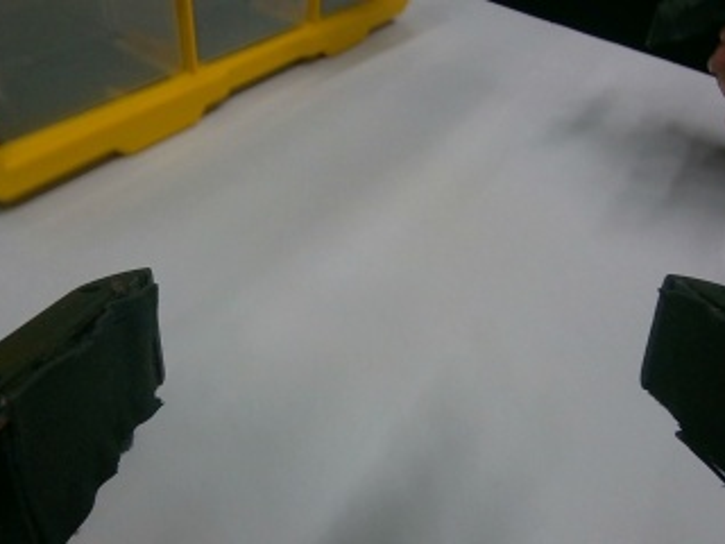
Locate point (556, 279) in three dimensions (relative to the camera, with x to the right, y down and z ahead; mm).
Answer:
(98, 4, 249)

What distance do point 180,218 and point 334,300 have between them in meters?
0.089

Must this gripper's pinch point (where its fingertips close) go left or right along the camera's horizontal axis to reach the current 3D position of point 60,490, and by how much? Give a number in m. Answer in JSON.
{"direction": "left", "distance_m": 0.046}

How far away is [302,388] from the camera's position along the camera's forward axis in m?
0.186

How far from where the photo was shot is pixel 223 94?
30.6cm

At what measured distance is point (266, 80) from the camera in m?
0.347

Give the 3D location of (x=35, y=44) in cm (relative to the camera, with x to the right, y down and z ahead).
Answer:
(-14.3, -10.0, 21.1)

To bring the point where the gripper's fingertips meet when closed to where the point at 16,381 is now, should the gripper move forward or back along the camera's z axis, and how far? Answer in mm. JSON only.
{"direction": "back", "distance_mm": 57}

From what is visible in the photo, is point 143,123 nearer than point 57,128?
No

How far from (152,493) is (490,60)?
41.5 cm

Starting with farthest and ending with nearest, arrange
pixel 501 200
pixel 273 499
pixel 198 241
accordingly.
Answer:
pixel 501 200, pixel 198 241, pixel 273 499

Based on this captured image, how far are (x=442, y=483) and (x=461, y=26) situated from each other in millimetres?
442

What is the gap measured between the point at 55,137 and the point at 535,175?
0.883 ft

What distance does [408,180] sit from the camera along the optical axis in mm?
290

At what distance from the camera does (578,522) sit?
0.168m

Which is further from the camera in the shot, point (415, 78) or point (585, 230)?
point (415, 78)

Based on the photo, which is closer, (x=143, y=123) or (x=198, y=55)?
(x=143, y=123)

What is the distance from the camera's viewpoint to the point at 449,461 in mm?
176

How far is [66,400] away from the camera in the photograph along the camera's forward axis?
6.3 cm

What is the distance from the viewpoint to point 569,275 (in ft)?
0.831

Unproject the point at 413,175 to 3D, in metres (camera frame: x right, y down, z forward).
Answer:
(0.030, -0.057, 0.294)

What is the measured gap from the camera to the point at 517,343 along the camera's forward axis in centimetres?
21.7

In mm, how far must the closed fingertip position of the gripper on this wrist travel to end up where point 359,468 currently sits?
82

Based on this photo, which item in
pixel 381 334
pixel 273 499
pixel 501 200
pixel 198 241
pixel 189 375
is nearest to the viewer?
pixel 273 499

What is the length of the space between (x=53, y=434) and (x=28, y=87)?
219mm

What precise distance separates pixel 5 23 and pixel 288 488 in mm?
214

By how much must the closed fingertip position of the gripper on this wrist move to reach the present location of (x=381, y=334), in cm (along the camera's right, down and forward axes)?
(0.0, 1.9, 9.6)
